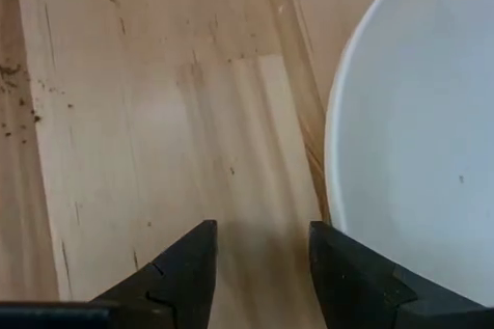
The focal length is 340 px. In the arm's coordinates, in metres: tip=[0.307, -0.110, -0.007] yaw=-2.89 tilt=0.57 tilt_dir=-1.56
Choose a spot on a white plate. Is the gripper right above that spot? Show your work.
White plate: pixel (447, 117)
Going straight down, the gripper lands at: (263, 237)
Gap right in the image ≈ 0.067 m
Gap up in the image ≈ 0.043 m
Image right, in the arm's axes = (cos(yaw), sin(yaw)) = (cos(-2.89), sin(-2.89)) = (-0.969, -0.249)
Image up, in the arm's axes = (-sin(yaw), cos(yaw)) = (0.249, -0.969)
Move = gap right × image right + gap up × image up = 0.067 × (-0.969, -0.249) + 0.043 × (0.249, -0.969) = (-0.054, -0.058) m
New position = tip + move = (0.307, -0.110) + (-0.054, -0.058) = (0.253, -0.168) m
Length of the move = √((-0.054)² + (-0.058)²) = 0.079 m
Lined up (within 0.02 m)? 0.079 ≥ 0.02, so no
